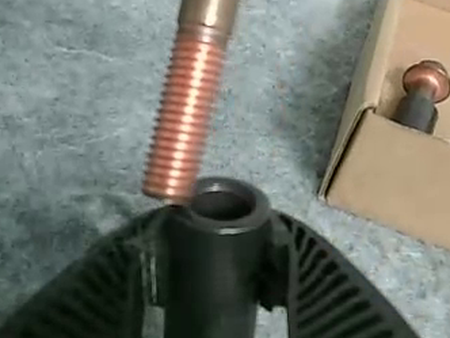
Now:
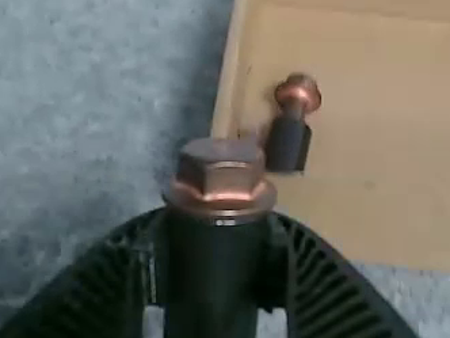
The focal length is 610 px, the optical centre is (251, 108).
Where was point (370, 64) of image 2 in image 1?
out of view
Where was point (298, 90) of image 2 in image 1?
[429, 76]
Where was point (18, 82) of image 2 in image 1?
[150, 0]
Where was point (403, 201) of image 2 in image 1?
out of view
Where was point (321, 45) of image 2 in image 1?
[448, 46]
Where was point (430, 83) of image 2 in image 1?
out of view
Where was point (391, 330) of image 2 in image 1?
on the gripper
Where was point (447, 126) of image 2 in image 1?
out of view
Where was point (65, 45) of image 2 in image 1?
out of view
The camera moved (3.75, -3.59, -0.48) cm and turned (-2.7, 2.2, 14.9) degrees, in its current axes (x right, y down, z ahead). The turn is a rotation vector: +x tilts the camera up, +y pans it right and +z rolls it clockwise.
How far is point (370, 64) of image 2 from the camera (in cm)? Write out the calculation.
In image 1: out of view, so can't triangulate
Depth ≈ 30.2 cm
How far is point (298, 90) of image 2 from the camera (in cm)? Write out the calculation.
In image 1: (429, 76)
Lens distortion: small
With the camera's turn undone = (429, 76) rotated by (2.7, -2.2, -14.9) degrees = (387, 6)
Parallax in x = 387 - 298 = 89 px
Pixels from centre = 387 - 251 = 136 px
Depth = (focal length * move right - pixels from centre * move ahead) / parallax = (610 * 3.75 - 136 * (-0.48)) / 89 = (2287.5 - (-65.28)) / 89 = 2352.78 / 89 = 26.4 cm
